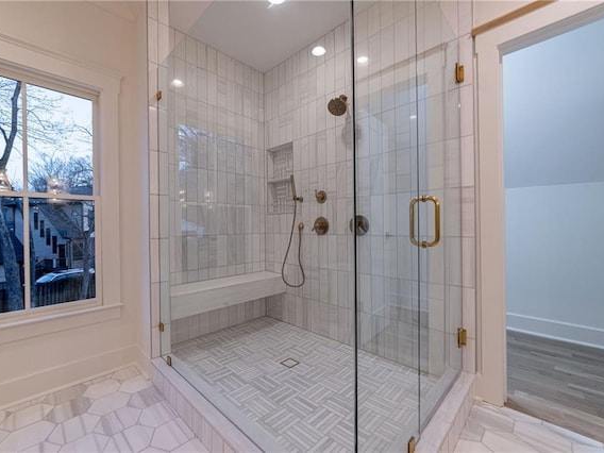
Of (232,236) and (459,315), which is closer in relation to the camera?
(459,315)

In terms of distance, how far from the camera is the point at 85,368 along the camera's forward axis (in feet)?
5.50

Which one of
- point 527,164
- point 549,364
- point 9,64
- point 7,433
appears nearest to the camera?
point 7,433

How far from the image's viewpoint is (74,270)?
5.69 feet

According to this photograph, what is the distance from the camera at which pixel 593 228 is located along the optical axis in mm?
2340

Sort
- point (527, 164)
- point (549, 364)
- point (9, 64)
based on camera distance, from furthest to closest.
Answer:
point (527, 164), point (549, 364), point (9, 64)

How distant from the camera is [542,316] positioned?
8.34ft

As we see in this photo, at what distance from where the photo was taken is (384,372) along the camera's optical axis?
1.26 meters

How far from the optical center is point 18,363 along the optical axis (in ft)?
4.79

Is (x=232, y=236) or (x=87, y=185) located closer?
(x=87, y=185)

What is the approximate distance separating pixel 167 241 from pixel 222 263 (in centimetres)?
67

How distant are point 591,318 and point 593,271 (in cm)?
39

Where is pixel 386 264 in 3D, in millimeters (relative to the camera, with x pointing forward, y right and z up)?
(1313, 407, -185)

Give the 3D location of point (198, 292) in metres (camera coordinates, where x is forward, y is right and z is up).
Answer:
(2.01, -0.81, -0.51)

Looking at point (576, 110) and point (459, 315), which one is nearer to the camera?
point (459, 315)

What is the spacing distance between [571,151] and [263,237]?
281cm

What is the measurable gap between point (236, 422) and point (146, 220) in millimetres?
1328

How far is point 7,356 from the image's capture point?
4.70 feet

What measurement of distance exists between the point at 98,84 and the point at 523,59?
3538 mm

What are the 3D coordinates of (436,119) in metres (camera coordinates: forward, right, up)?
(1.54, 0.76, 0.61)

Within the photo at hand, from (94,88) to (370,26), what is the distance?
1.84 m

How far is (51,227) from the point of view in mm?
1648

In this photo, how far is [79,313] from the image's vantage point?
1672 millimetres
